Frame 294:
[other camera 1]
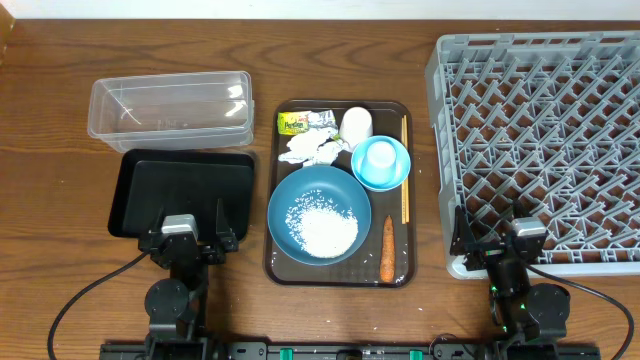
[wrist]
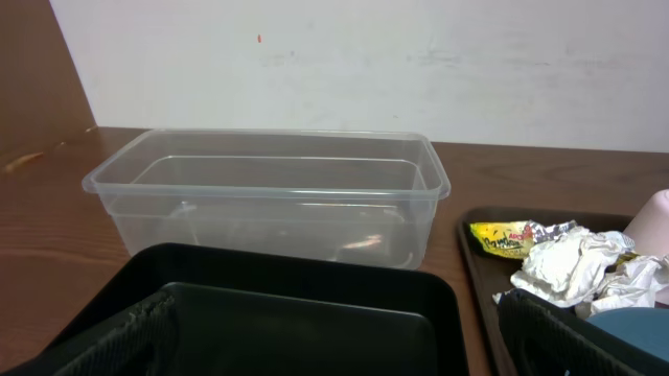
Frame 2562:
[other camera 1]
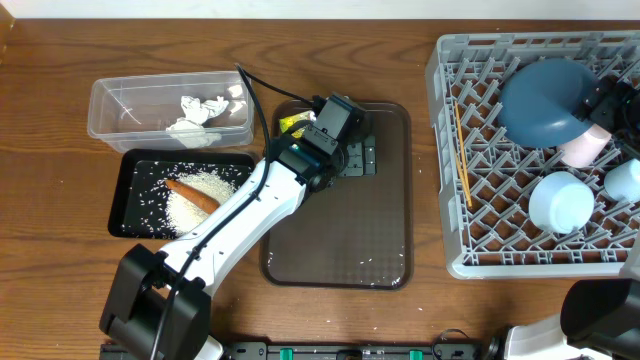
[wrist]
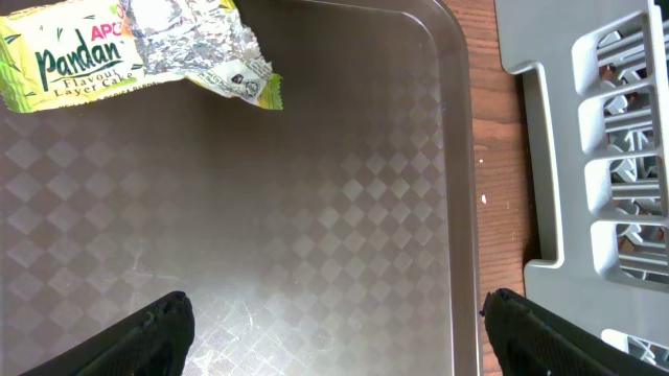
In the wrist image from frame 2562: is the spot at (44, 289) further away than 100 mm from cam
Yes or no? yes
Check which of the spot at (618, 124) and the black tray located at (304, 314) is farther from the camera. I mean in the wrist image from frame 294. The farther one is the spot at (618, 124).
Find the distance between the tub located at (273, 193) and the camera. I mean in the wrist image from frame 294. Somewhere near 284 mm.
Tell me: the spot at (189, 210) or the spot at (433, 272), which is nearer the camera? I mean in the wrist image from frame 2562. Going with the spot at (189, 210).
